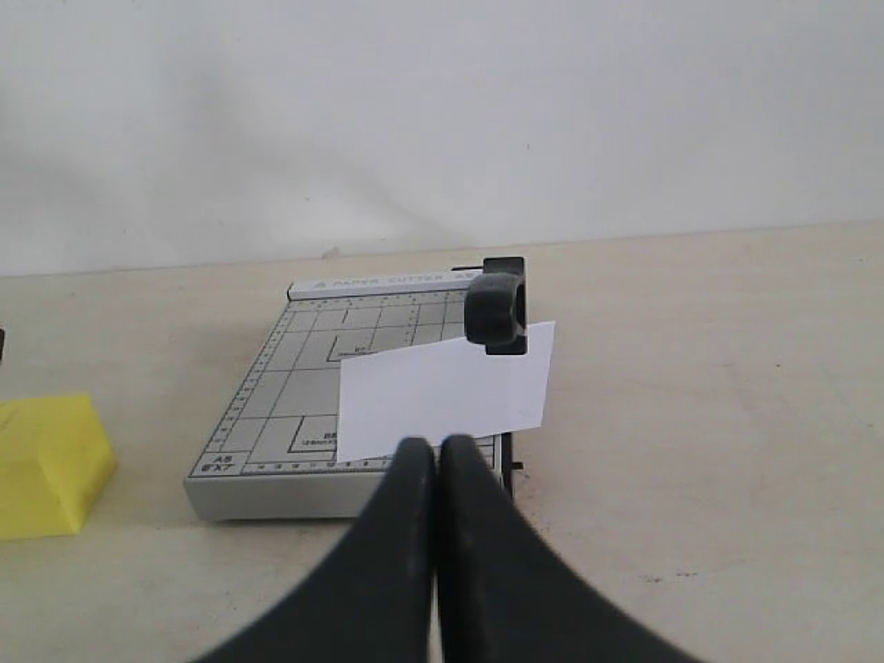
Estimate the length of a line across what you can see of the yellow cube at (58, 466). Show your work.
Actual size ~ 8.1 cm
Endpoints: (58, 397), (58, 533)
Size in pixels = 533 - 397 = 136 px
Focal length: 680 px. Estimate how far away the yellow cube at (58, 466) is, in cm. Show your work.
Distance from the camera = focal length * actual size / size in pixels = 680 * 8.1 / 136 = 40.5 cm
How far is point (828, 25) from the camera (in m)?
0.557
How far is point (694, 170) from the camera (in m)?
0.633
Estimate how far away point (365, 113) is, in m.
0.641
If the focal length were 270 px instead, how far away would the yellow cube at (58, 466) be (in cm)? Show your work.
Distance from the camera = focal length * actual size / size in pixels = 270 * 8.1 / 136 = 16.1 cm
